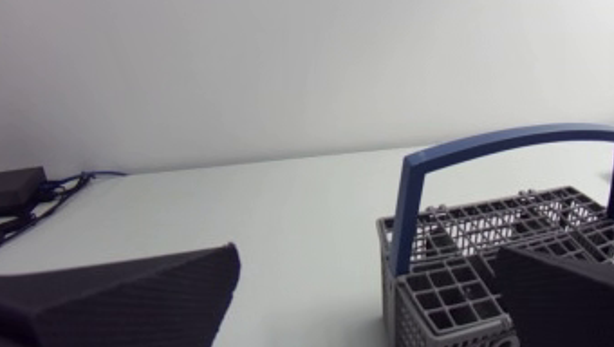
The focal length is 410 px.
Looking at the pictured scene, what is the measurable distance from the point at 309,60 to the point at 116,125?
412 millimetres

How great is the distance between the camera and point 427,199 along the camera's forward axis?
0.612m

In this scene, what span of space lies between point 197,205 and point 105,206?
0.619ft

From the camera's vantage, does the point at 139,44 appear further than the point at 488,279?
Yes

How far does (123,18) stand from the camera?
0.682 metres

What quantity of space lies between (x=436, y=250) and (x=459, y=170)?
0.429m

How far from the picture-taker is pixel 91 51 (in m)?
0.702

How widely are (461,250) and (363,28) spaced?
1.742ft

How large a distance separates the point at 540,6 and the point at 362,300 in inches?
27.52

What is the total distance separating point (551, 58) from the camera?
75.0 cm

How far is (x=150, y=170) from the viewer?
2.671 feet

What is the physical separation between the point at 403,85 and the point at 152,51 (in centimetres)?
48.9

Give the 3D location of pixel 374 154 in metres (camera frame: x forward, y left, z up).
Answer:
(0.784, -0.131, 0.037)

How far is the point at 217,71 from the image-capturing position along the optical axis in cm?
73.7

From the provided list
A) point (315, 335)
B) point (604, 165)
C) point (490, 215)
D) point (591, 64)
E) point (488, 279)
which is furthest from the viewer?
point (591, 64)

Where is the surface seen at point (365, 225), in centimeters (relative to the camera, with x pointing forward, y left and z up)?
(56.6, -8.1, -7.2)

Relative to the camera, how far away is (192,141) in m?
0.793

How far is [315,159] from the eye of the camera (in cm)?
78.7

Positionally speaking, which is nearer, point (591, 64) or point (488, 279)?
point (488, 279)

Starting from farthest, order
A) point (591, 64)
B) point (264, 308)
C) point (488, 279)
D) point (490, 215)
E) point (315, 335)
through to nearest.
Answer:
point (591, 64) > point (264, 308) > point (315, 335) > point (490, 215) > point (488, 279)

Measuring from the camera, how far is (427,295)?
26.1 centimetres

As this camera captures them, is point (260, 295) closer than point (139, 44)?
Yes

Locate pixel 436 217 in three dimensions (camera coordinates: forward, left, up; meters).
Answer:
(0.348, -0.113, -0.040)
